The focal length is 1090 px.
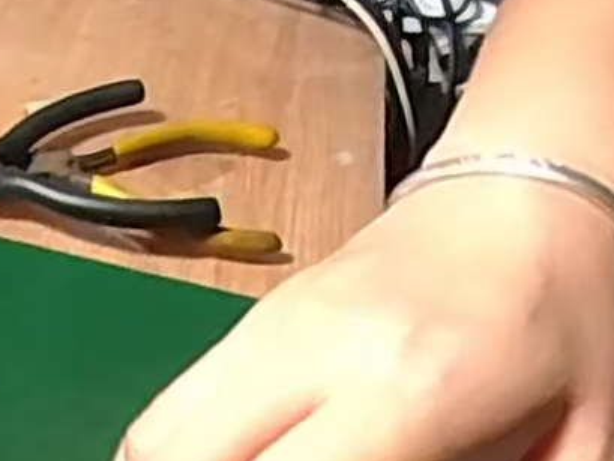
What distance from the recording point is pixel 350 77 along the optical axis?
0.567 meters

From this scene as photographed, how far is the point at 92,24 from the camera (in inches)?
21.80

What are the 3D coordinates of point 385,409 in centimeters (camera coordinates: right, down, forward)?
(1.2, 3.1, 19.9)

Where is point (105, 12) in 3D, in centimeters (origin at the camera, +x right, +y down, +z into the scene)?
(-10.5, -11.5, 56.5)

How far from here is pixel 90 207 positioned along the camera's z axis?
0.414 meters

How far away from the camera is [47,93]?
49.6cm

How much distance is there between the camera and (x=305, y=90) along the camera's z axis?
0.550 metres

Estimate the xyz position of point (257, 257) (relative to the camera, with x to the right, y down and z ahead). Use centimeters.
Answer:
(-2.1, 1.1, 44.1)

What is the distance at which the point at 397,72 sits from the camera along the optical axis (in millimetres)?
598

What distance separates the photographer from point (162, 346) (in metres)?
0.387

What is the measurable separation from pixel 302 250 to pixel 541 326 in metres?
0.243

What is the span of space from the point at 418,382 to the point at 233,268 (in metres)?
0.241

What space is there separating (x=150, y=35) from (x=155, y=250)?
165mm

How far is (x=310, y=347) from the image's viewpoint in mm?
216

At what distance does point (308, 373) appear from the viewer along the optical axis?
211mm
